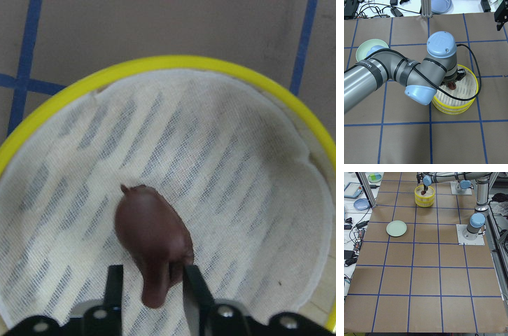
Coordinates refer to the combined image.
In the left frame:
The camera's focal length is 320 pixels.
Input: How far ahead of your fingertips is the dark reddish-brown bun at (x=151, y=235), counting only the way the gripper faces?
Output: 1.1 centimeters
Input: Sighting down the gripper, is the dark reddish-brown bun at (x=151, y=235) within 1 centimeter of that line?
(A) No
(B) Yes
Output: A
